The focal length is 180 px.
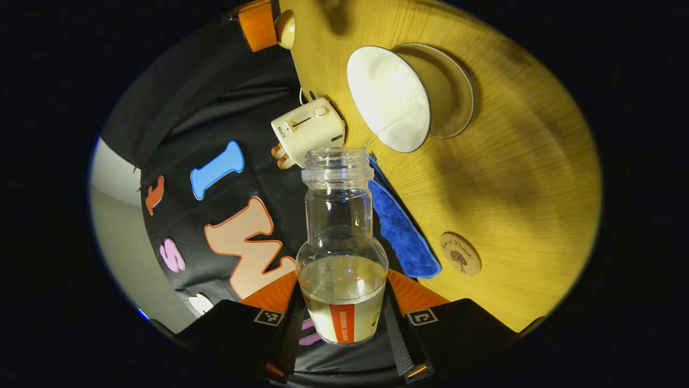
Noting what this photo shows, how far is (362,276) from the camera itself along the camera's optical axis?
8.2 centimetres

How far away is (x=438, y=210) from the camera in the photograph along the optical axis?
22.1 cm

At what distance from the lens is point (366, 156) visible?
87 mm

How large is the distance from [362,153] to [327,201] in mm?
33

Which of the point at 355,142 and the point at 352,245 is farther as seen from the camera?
the point at 355,142

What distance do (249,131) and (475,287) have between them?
0.816 metres

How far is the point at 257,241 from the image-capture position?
475 millimetres

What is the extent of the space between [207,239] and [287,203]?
355mm

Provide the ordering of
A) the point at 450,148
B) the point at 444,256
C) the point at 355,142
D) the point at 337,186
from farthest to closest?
the point at 355,142 > the point at 444,256 > the point at 450,148 > the point at 337,186

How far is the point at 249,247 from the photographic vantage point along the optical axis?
1.536 ft

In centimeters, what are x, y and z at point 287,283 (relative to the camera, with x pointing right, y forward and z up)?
(-4.0, 10.0, -7.1)

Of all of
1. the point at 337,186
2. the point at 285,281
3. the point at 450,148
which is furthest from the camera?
the point at 450,148

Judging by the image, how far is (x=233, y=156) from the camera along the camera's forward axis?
0.520 meters

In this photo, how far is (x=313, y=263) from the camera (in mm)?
87

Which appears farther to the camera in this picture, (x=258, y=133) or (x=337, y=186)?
(x=258, y=133)

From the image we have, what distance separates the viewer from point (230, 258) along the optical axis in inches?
17.86

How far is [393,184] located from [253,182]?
439 mm

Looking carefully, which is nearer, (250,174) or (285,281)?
(285,281)

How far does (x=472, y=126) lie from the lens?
99 mm

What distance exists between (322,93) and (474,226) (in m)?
0.459

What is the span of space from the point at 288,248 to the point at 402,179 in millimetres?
406

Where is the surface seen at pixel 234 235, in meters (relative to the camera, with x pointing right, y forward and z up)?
(-0.359, 0.469, -0.151)

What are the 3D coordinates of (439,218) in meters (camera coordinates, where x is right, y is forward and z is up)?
(0.144, 0.231, -0.042)
